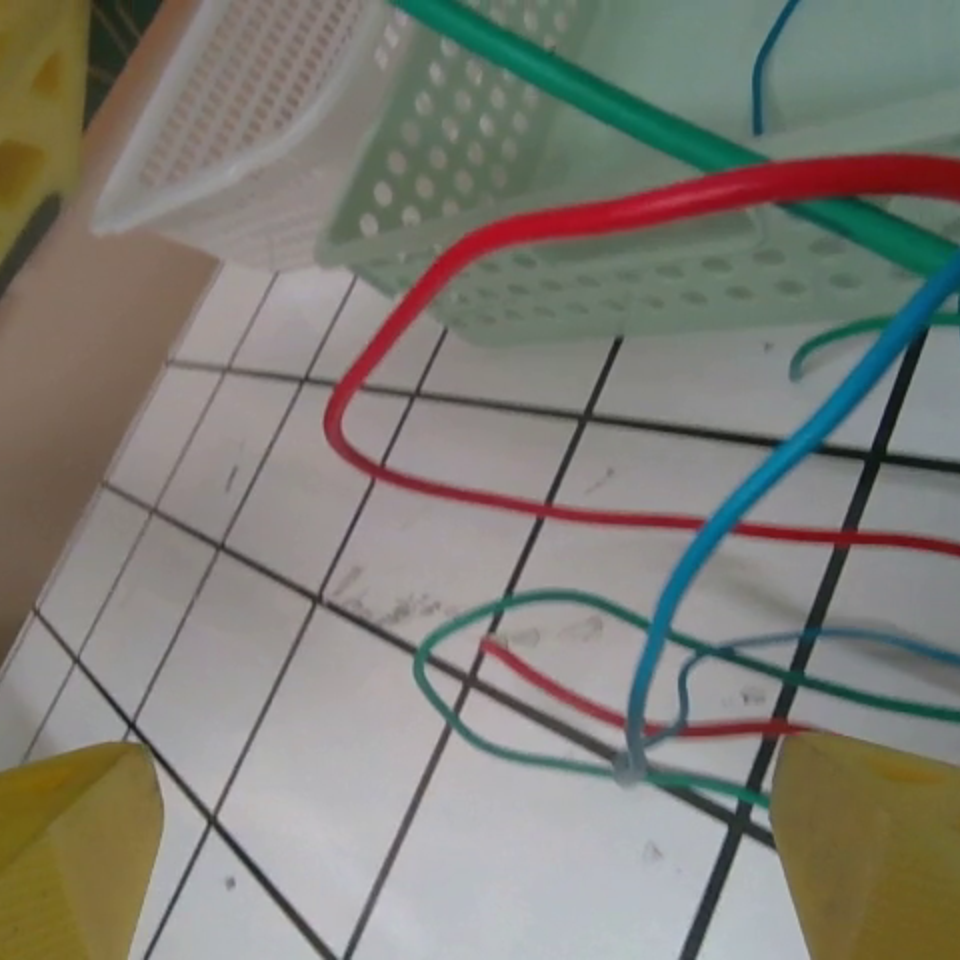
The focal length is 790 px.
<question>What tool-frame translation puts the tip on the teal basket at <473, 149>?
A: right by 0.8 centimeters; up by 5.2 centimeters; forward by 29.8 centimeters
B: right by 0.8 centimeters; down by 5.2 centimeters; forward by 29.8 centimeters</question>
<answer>A</answer>
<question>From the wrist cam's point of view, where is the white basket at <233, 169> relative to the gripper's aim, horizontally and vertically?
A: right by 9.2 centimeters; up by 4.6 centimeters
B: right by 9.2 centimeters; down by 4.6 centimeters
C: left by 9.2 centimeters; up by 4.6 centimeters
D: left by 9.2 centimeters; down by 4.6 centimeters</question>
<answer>C</answer>
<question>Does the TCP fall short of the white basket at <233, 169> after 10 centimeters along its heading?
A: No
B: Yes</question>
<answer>B</answer>
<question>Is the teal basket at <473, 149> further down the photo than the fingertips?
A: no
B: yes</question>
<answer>A</answer>
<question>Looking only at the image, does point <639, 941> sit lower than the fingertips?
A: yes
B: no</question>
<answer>A</answer>
